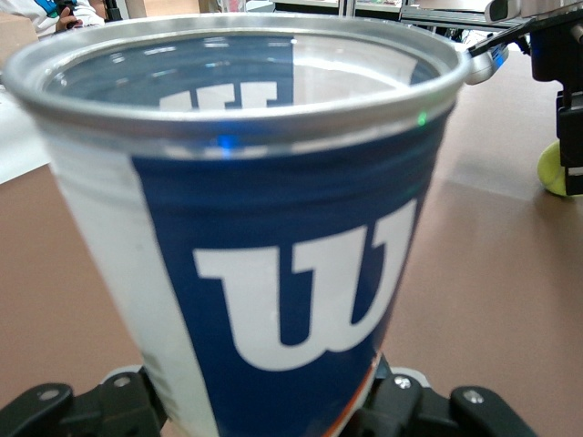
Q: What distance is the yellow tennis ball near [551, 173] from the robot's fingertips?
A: approximately 14.7 in
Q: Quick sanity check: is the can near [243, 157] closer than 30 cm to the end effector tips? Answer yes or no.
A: yes
